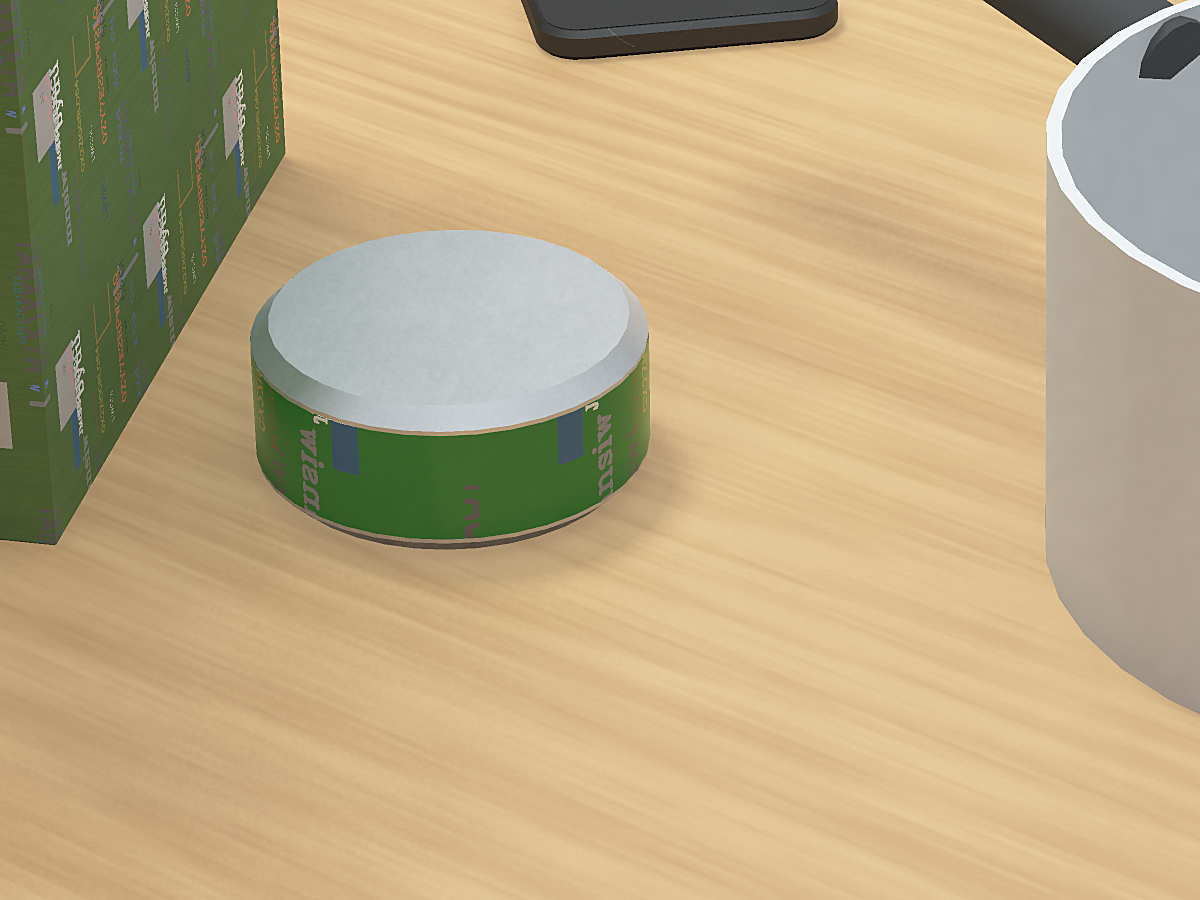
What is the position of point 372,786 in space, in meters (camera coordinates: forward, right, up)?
(0.959, -0.044, -0.065)

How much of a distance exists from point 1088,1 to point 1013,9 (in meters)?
0.021

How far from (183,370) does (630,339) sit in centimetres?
11.6

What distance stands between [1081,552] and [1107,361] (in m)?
0.050

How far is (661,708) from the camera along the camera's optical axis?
0.981 m

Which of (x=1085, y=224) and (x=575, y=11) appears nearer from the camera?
(x=1085, y=224)

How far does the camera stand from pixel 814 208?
1164 mm

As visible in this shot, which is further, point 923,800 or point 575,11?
point 575,11

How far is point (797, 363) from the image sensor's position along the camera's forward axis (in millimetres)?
1100

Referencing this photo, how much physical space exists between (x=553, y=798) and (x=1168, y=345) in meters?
0.147

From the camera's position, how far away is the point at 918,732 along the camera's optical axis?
3.191 feet

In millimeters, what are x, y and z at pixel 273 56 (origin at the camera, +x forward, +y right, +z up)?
(1172, -78, 94)

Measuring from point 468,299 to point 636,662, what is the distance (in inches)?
4.02

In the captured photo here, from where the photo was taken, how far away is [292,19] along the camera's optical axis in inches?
49.49

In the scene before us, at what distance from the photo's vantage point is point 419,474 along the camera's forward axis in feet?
3.349

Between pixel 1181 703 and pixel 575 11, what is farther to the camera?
pixel 575 11

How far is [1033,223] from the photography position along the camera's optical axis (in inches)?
45.49

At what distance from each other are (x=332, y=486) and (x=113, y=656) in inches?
2.45

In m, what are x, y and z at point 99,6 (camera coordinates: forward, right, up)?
(1.032, -0.105, 0.093)

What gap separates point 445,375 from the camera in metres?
1.027

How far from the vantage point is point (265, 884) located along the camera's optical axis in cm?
93.2
